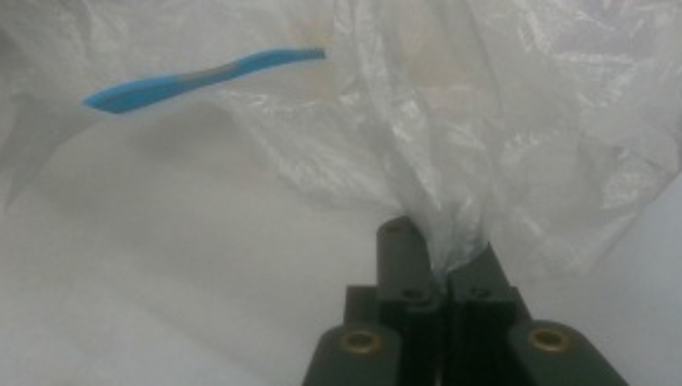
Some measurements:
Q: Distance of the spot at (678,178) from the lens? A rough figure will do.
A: About 236 millimetres
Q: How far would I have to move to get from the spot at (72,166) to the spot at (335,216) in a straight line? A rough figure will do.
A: About 147 millimetres
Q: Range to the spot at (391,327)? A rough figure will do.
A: About 78 millimetres
